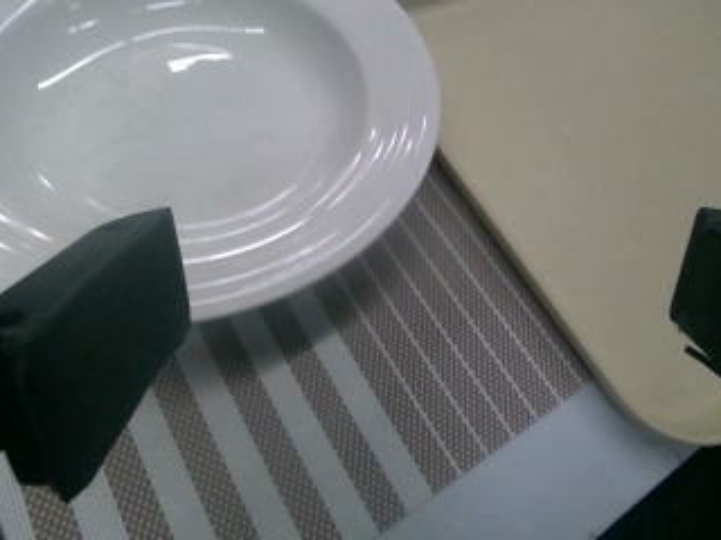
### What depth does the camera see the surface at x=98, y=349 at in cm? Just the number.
6.8

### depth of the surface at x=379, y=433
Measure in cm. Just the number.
17.8

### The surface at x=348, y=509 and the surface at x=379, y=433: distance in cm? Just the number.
2.7

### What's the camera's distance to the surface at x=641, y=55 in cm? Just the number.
27.7

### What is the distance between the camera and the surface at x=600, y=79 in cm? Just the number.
26.5

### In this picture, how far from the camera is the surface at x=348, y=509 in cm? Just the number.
16.7

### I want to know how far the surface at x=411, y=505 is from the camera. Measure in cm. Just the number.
16.9

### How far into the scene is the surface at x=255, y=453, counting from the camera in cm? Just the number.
17.2

